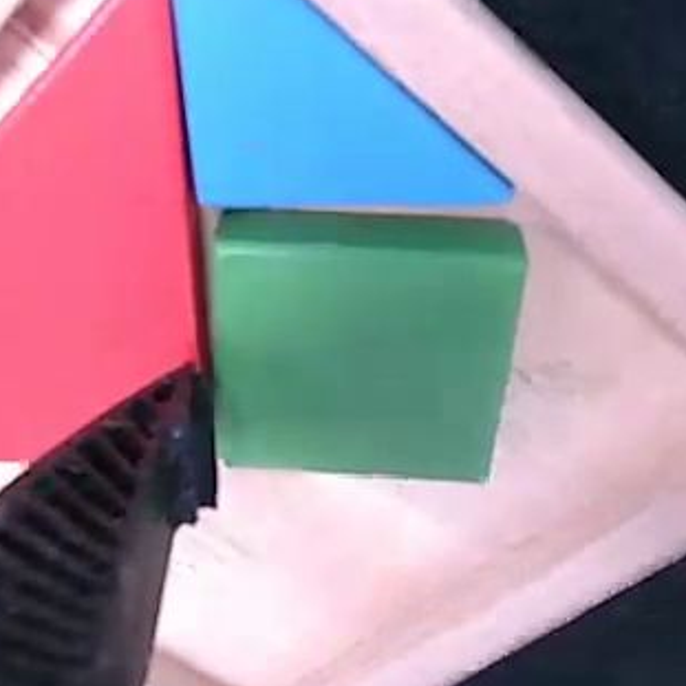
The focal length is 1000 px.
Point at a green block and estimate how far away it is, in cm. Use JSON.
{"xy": [362, 327], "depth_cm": 12.2}
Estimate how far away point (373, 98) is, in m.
0.108
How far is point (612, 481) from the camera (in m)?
0.143
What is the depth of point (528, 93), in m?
0.106
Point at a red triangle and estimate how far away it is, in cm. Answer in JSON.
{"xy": [40, 292], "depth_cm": 12.7}
